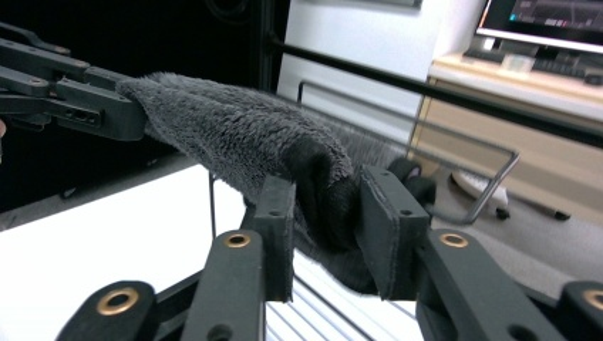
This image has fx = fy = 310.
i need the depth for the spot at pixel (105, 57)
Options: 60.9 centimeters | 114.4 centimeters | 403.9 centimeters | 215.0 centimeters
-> 114.4 centimeters
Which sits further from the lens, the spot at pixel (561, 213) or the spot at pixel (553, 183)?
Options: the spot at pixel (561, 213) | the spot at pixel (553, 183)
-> the spot at pixel (561, 213)
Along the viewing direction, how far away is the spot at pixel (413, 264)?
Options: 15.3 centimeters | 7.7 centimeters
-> 7.7 centimeters
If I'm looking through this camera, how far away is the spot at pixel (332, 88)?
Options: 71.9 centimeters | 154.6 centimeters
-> 154.6 centimeters
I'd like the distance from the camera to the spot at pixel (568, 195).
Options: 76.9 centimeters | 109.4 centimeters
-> 109.4 centimeters
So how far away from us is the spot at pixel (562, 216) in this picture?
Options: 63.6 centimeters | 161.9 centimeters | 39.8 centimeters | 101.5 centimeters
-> 161.9 centimeters
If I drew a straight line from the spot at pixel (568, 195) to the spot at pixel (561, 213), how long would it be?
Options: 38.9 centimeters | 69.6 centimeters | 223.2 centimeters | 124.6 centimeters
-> 69.6 centimeters
